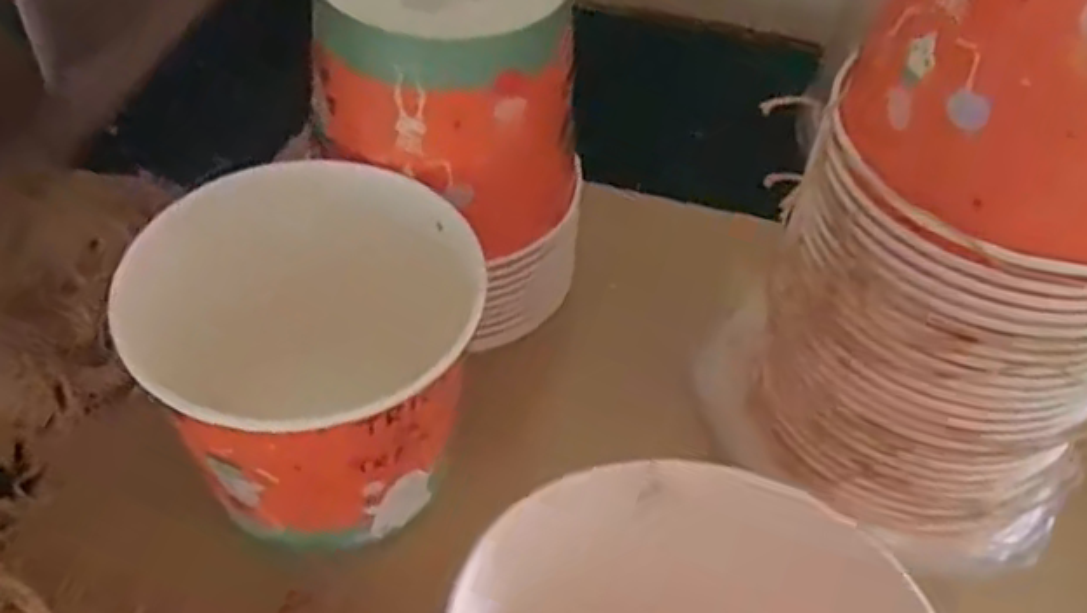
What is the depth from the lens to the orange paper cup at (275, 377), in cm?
47.0
